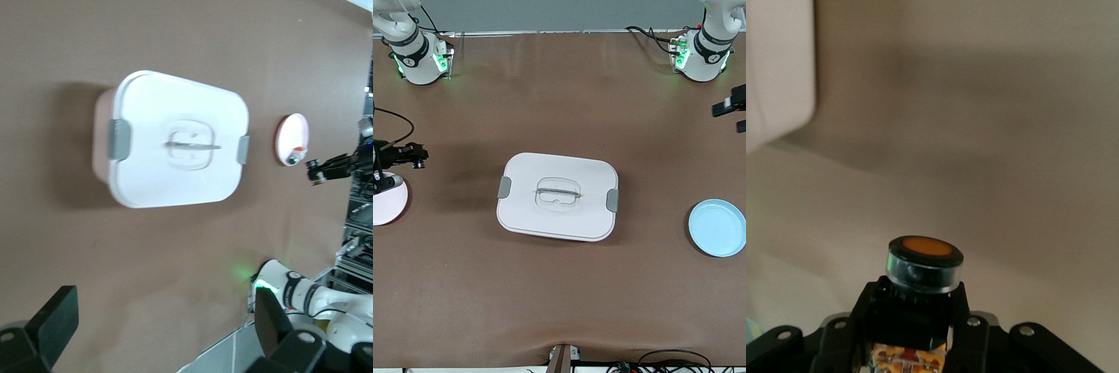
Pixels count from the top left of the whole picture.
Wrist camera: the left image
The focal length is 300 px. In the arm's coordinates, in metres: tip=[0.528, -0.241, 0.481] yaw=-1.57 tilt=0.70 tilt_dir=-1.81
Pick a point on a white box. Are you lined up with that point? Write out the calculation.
White box: at (176, 139)
Where the gripper would land if it went straight down: (4, 177)
Offset right in the image ≈ 0.267 m
Offset up in the image ≈ 0.057 m
Image right, in the arm's axes = (cos(yaw), sin(yaw)) = (cos(-1.57), sin(-1.57)) = (0.001, -1.000)
Image up, in the arm's axes = (-sin(yaw), cos(yaw)) = (1.000, 0.001)
Move = offset right · image right + offset up · image up = 0.267 · (0.001, -1.000) + 0.057 · (1.000, 0.001) = (0.057, -0.267) m
Target = tip + move = (0.528, -0.241) + (0.057, -0.267) = (0.585, -0.508) m
Length of the move = √(0.057² + (-0.267)²) = 0.273 m
Lined up (within 0.02 m)? 0.273 ≥ 0.02, so no
